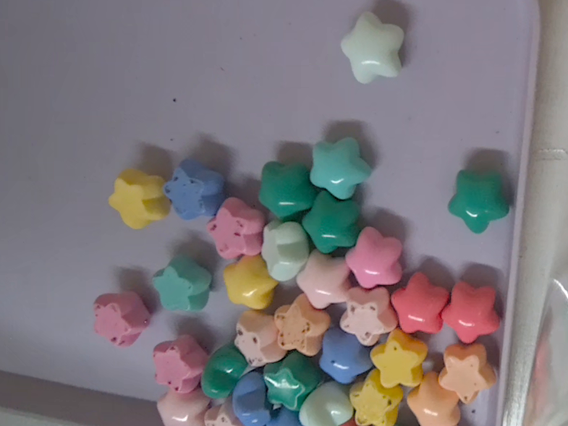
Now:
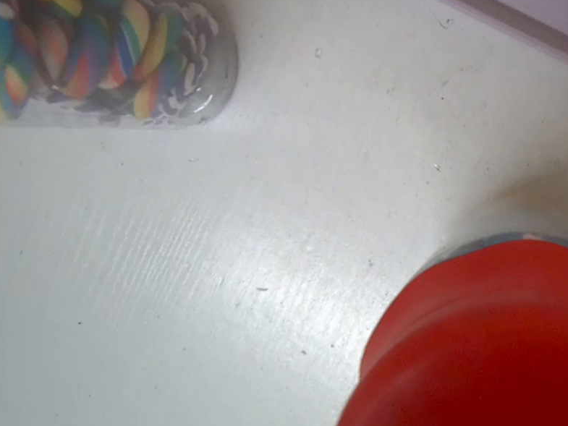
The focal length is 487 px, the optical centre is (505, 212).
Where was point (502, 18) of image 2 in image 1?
[110, 415]
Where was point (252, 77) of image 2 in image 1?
out of view
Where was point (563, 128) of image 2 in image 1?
out of view
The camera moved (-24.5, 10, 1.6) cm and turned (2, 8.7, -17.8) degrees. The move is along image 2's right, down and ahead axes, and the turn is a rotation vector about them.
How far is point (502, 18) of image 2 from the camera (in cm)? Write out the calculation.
In image 1: (110, 415)
Lens distortion: small, but non-square pixels can throw off triangulation
Depth by eye ≈ 18.5 cm
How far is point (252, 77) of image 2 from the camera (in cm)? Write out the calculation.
In image 1: out of view, so can't triangulate
Depth by eye ≈ 20.0 cm
